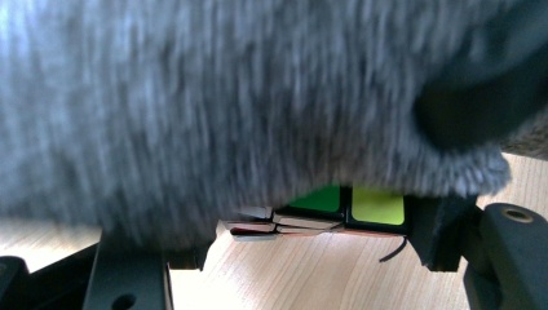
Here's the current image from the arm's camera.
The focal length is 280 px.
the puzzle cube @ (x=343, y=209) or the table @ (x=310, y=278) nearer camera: The puzzle cube.
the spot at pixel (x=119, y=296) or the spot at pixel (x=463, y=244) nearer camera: The spot at pixel (x=119, y=296).
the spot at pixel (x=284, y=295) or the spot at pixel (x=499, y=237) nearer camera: The spot at pixel (x=499, y=237).
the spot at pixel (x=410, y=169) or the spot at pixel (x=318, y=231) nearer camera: The spot at pixel (x=410, y=169).
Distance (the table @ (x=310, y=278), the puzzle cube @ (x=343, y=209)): 9 cm.
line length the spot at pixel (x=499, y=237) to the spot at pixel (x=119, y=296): 8 cm.
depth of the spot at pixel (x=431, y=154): 7 cm.
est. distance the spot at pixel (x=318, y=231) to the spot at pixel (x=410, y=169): 4 cm.
